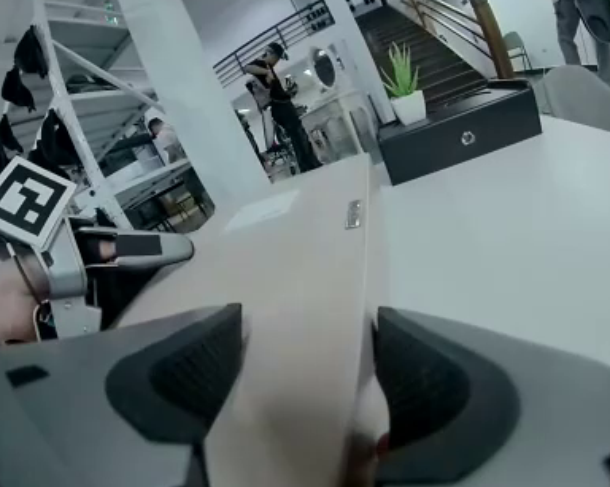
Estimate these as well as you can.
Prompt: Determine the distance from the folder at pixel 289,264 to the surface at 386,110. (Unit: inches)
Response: Around 122.1 in.

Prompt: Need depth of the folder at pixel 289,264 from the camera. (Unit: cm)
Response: Depth: 13.4 cm.

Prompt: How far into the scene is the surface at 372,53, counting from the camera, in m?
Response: It's about 2.130 m away.

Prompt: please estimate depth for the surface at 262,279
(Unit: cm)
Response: Approximately 13.3 cm.

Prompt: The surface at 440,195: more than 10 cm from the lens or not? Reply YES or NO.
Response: YES

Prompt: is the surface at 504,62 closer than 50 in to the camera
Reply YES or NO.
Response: NO

